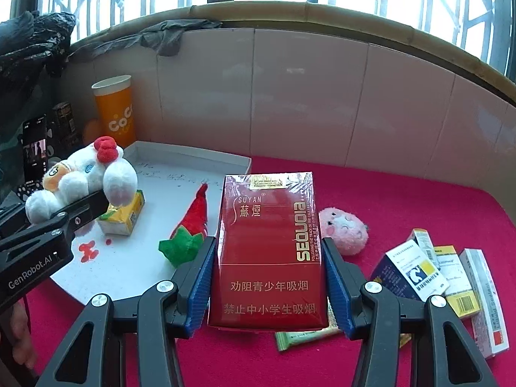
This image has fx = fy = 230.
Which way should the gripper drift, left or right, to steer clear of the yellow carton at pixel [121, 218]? Right
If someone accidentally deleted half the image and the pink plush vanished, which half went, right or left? Right
